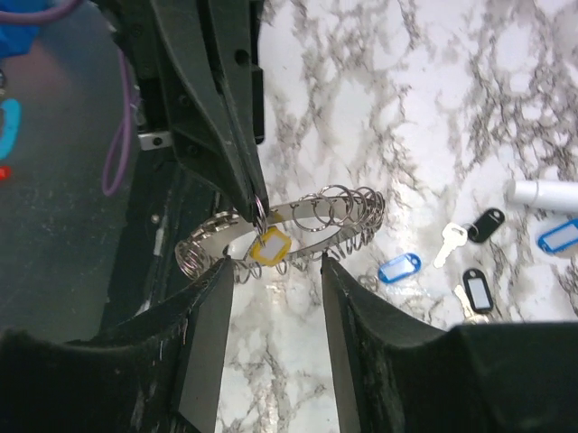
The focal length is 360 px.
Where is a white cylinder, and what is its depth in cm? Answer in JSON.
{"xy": [545, 194], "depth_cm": 36.0}
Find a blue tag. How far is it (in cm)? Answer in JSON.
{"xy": [406, 265], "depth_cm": 38.9}
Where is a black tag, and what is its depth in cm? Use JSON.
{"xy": [482, 229], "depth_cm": 38.3}
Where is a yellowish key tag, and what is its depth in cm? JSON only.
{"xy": [275, 247], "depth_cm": 19.1}
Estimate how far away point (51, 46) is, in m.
0.63
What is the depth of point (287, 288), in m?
0.41
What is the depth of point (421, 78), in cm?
46.5
